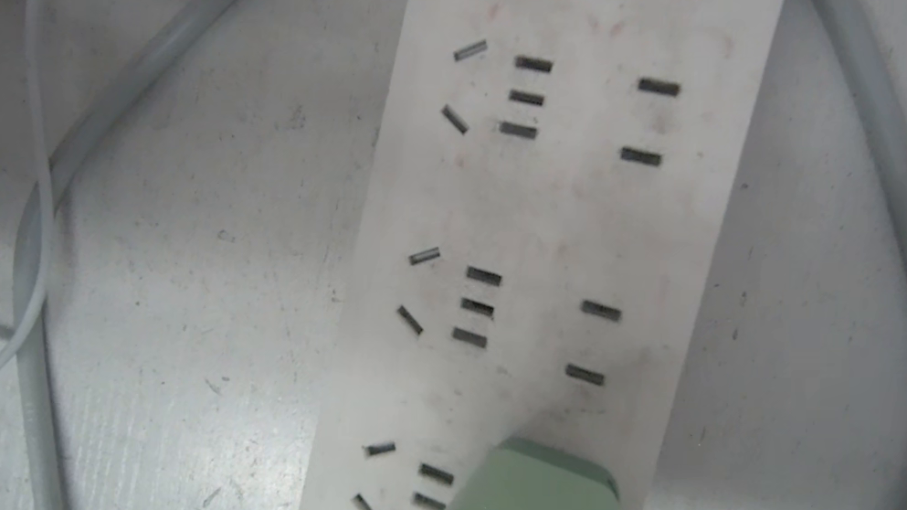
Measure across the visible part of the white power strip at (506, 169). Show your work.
Physical span ≈ 7.0 cm
Opposite edges: (376, 139), (723, 219)
Span in pixels = sqrt((723 - 376)^2 + (219 - 139)^2) = 356 px
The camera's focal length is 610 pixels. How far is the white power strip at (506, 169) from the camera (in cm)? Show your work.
Depth = focal length * physical span / span in pixels = 610 * 7.0 / 356 = 12.0 cm
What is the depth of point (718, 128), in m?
0.11
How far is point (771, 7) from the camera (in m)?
0.11
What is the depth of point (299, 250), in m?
0.17
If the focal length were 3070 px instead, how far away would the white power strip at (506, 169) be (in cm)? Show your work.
Depth = focal length * physical span / span in pixels = 3070 * 7.0 / 356 = 60.4 cm
